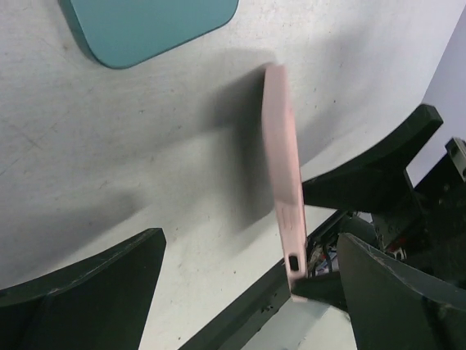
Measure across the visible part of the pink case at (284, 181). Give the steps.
Physical size ≈ 12.7 cm
Edges: (271, 64), (295, 278)
Apparent size = sqrt((295 - 271)^2 + (278 - 64)^2) = 215 px
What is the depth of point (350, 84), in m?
0.294
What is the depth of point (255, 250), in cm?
30.6
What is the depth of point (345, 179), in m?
0.249
